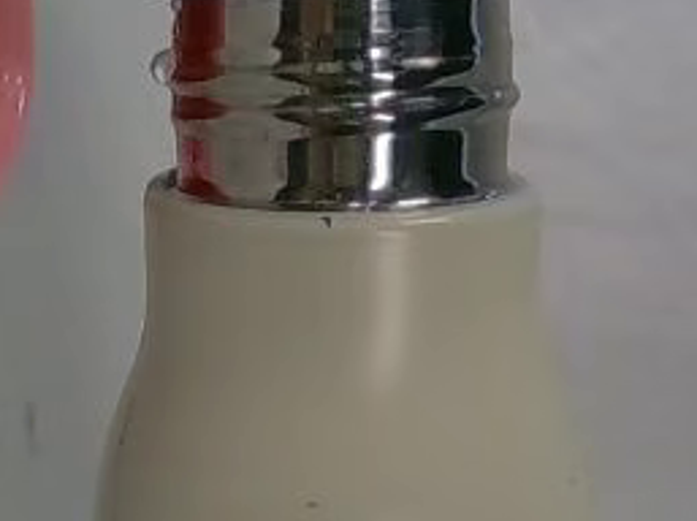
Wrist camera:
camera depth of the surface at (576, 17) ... 59.2 cm.
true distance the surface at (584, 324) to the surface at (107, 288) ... 25.1 cm.
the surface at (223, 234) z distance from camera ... 12.2 cm.
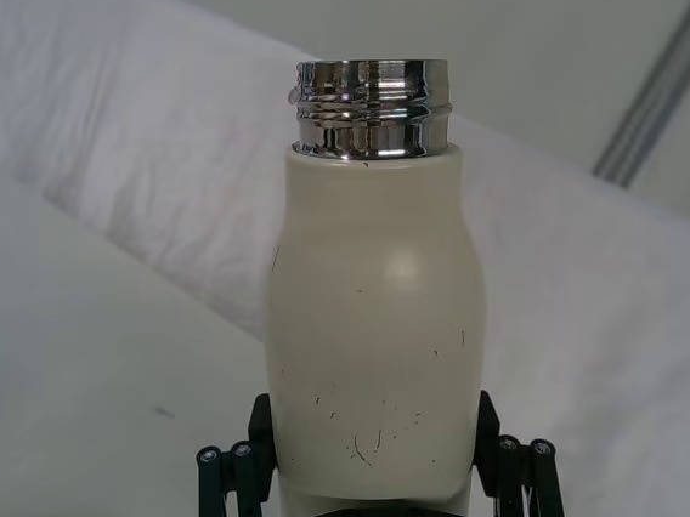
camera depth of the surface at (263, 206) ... 59.3 cm.
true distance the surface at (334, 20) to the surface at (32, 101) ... 48.6 cm.
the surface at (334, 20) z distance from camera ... 78.7 cm.
